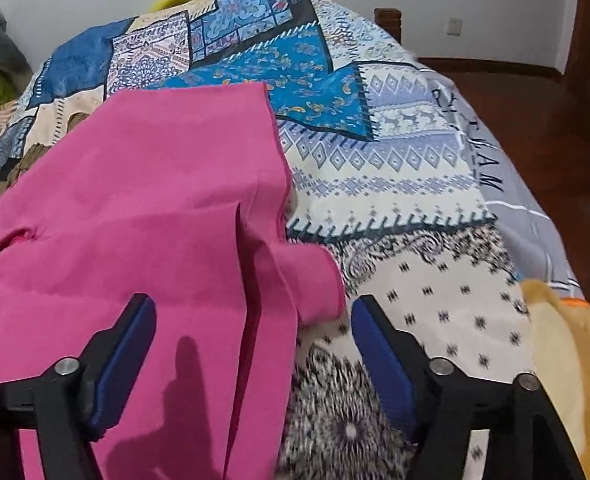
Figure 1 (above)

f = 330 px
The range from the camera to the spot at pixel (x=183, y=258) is 14 centimetres.
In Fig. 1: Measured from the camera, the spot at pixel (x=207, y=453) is 11 centimetres away.
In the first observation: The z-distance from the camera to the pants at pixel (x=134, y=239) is 15 centimetres.
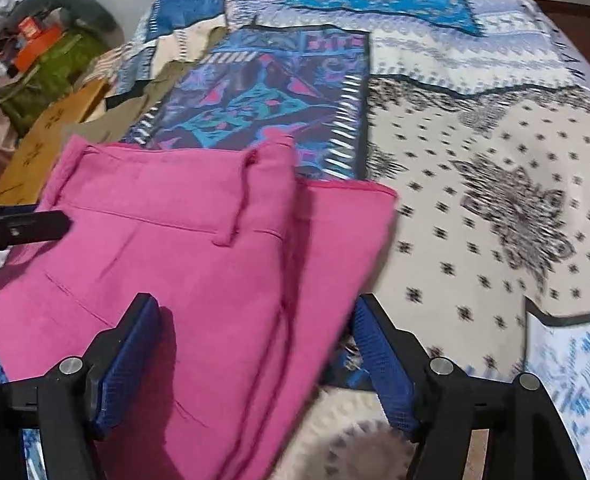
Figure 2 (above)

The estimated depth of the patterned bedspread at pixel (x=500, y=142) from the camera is 22 centimetres.
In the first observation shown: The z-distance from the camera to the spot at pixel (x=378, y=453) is 15 centimetres.
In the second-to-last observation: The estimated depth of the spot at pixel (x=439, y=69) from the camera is 142 centimetres.
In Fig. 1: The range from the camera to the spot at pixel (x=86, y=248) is 15 centimetres.
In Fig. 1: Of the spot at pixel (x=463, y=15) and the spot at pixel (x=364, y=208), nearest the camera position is the spot at pixel (x=364, y=208).
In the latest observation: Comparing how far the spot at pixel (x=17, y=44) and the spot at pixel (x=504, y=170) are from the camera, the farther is the spot at pixel (x=17, y=44).
